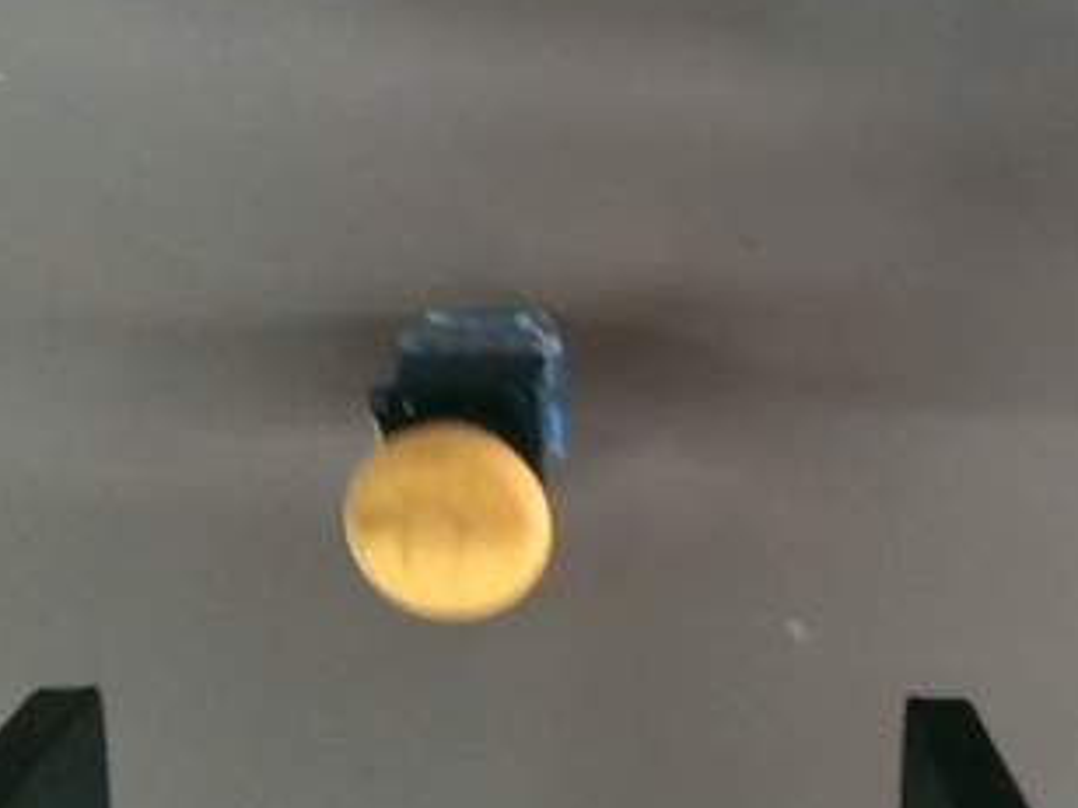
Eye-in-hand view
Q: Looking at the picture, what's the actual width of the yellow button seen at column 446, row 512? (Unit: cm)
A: About 3.8 cm across.
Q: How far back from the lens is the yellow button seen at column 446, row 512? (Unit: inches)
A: 9.9 in, roughly.
